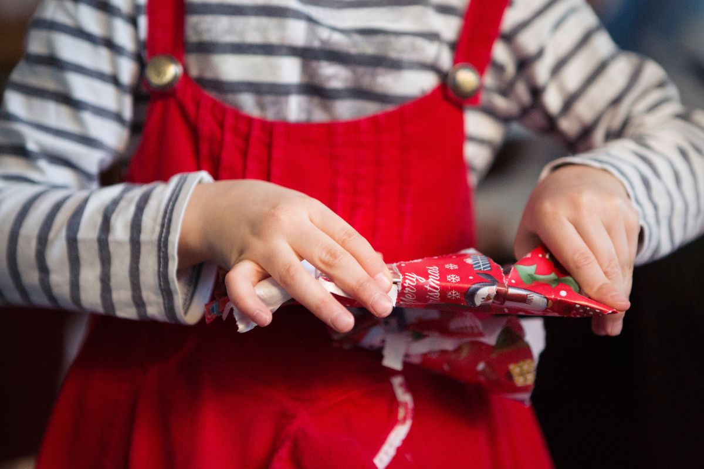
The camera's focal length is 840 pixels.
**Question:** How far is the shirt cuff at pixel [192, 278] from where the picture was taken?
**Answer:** Approximately 18.1 inches.

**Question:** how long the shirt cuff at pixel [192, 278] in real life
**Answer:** Roughly 3.1 inches at its longest.

